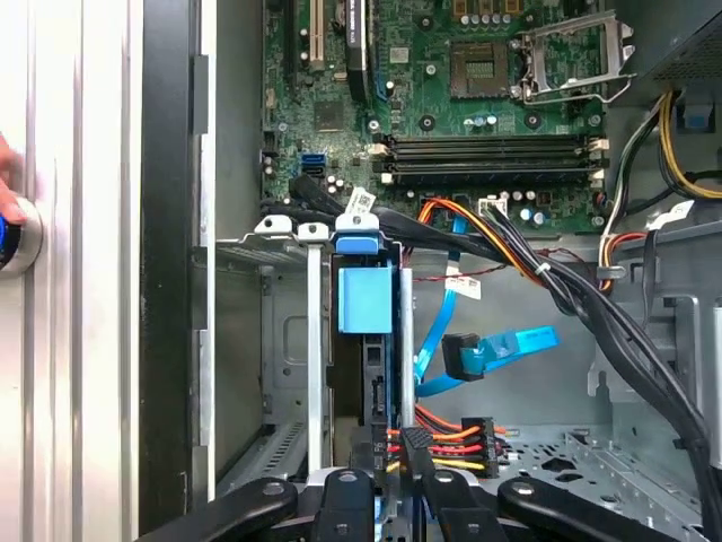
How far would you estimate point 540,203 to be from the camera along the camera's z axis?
0.309m

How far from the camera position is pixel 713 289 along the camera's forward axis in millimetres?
212

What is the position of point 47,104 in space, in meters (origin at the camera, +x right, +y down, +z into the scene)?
(-0.252, -0.140, 0.360)

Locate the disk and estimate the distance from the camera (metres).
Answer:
(367, 298), 0.179 metres

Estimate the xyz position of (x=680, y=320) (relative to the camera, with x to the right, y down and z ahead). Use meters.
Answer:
(0.223, 0.030, 0.307)

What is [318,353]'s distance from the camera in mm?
182

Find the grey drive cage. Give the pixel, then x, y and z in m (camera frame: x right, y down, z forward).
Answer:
(315,361), at (-0.018, 0.035, 0.183)

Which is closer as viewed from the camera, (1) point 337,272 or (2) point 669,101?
(1) point 337,272

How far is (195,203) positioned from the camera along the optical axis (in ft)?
0.564

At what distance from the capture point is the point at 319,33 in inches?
12.38

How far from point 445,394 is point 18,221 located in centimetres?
34.5

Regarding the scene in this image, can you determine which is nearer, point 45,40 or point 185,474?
point 185,474

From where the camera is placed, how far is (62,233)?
0.354 m

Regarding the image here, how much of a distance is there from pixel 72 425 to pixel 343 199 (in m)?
0.275

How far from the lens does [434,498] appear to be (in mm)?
105

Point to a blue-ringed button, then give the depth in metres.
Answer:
(17, 237), 0.334 metres

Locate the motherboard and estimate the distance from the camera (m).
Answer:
[451,90], 0.320 m

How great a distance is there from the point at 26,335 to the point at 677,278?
45.3 centimetres

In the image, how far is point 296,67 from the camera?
0.326 meters

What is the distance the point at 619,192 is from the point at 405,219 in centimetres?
16.7

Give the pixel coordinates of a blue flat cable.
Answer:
(485,351)

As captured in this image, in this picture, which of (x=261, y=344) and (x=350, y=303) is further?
(x=261, y=344)
